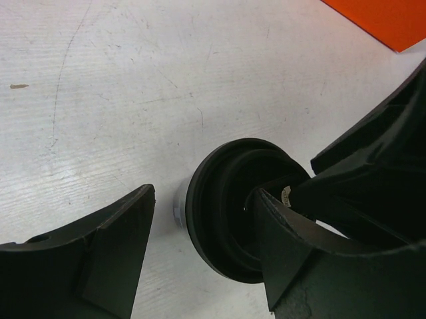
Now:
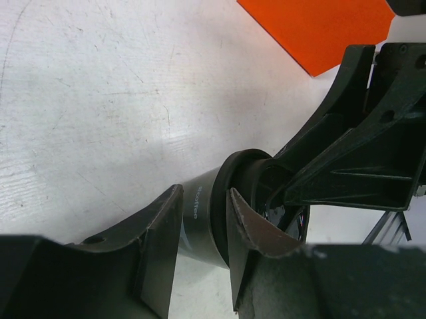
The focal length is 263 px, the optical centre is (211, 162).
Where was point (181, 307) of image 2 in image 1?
[207, 302]
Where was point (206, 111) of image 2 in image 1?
[244, 110]
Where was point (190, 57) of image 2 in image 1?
[229, 54]
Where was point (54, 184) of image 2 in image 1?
[94, 186]
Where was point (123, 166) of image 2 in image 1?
[154, 169]
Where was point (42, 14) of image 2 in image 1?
[87, 39]
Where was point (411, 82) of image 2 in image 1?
out of view
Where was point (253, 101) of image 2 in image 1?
[305, 92]
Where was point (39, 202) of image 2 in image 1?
[82, 201]
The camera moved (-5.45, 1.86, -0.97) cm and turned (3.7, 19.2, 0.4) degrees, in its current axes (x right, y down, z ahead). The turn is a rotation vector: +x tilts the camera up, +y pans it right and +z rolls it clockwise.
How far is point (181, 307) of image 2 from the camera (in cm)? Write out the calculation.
In image 1: (207, 302)
Lens distortion: small
Corrected for the turn = (207, 302) rotated by (-3.7, -19.2, -0.4) degrees = (114, 335)
Disparity in x = 114 - 181 = -67 px
Pixels from centre = 114 - 211 = -97 px
Depth = (focal length × move right - pixels from centre × move ahead) / disparity = (263 × (-5.45) - (-97) × (-0.97)) / (-67) = (-1433.35 - 94.09) / (-67) = -1527.44 / (-67) = 22.8 cm
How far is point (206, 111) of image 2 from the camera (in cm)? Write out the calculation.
In image 1: (244, 110)
Lens distortion: small
Corrected for the turn = (244, 110) rotated by (-3.7, -19.2, -0.4) degrees = (155, 127)
Disparity in x = 155 - 206 = -51 px
Pixels from centre = 155 - 211 = -56 px
Depth = (focal length × move right - pixels from centre × move ahead) / disparity = (263 × (-5.45) - (-56) × (-0.97)) / (-51) = (-1433.35 - 54.32) / (-51) = -1487.67 / (-51) = 29.2 cm
